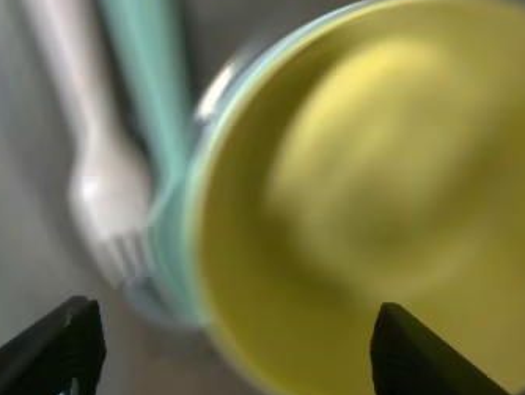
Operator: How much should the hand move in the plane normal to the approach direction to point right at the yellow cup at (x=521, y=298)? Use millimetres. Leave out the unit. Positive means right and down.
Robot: (91, 37)
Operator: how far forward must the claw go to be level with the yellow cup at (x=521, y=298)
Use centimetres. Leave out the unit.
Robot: 5.6
